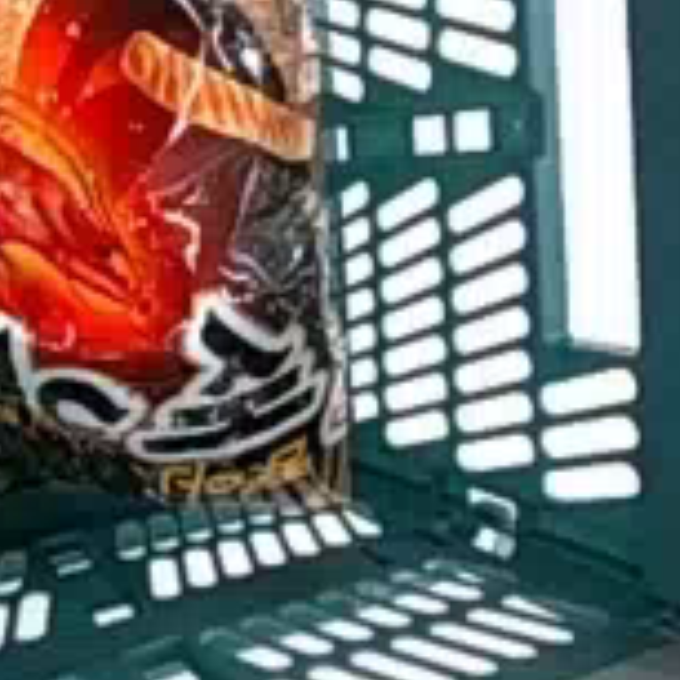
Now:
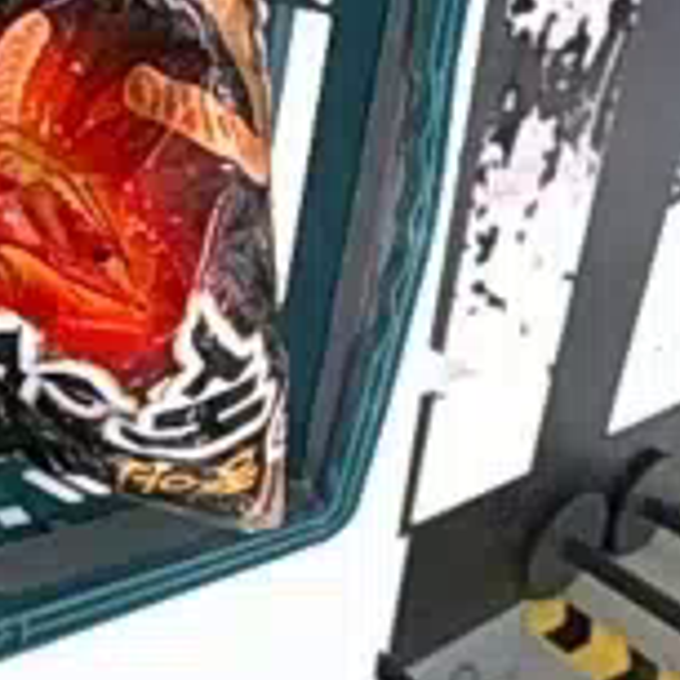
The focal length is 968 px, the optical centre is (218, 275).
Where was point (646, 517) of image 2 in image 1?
out of view
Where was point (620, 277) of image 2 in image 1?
out of view
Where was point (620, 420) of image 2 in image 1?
out of view
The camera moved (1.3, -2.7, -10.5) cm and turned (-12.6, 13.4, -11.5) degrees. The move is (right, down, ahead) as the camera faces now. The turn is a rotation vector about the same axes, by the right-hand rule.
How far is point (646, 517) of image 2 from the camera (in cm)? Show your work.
Same point in image 1: out of view, so can't triangulate
Depth by eye ≈ 269.7 cm
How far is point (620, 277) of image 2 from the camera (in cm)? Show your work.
Same point in image 1: out of view, so can't triangulate
Depth by eye ≈ 220.1 cm
